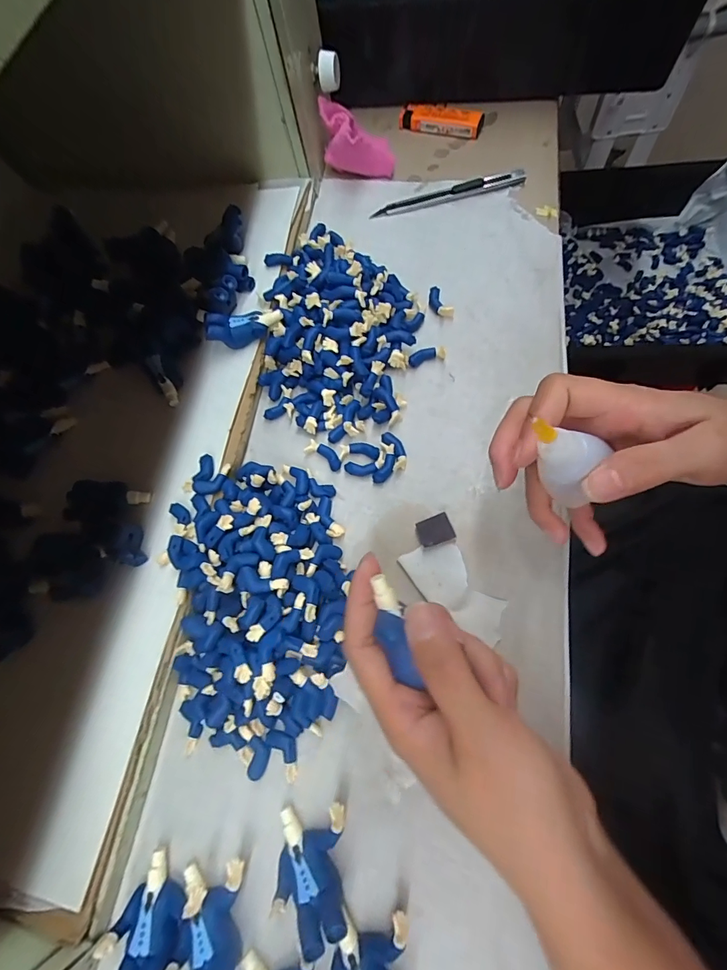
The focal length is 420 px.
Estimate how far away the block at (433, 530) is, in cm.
27.3
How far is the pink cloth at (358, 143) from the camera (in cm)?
38.8
